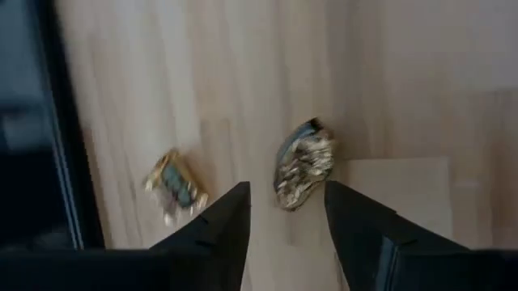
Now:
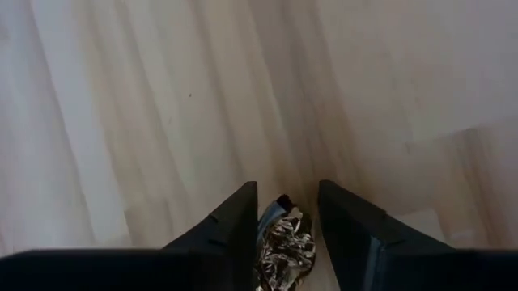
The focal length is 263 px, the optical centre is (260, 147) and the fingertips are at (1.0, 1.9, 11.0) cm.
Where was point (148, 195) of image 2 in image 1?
[216, 114]
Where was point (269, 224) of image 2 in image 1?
[298, 140]
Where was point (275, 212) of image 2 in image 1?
[305, 131]
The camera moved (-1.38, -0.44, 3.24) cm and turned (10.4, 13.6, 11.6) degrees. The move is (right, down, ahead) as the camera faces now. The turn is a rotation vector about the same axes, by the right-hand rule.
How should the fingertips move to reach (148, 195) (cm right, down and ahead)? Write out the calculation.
Same point in image 1: (216, 114)
Lens distortion: small
Without the rotation = (216, 114) rotated by (-10.4, -13.6, -11.6) degrees = (147, 178)
Disparity in y = 178 - 195 = -17 px
Pixels from centre = 178 - 147 = 31 px
Depth = (focal length * move down - pixels from centre * move ahead) / disparity = (263 * (-0.44) - 31 * 3.24) / (-17) = (-115.72 - 100.44) / (-17) = -216.16 / (-17) = 12.7 cm
Right of the camera = (x - centre x) * depth / focal length = (148 - 260) * 12.7 / 263 = -5.4 cm
Down from the camera = (y - centre y) * depth / focal length = (195 - 147) * 12.7 / 263 = 2.3 cm
Offset = (right, down, depth) - fingertips = (-5.4, 2.3, 12.7) - (1.0, 1.9, 11.0) = (-6.4, 0.4, 1.7) cm
Between the fingers? no
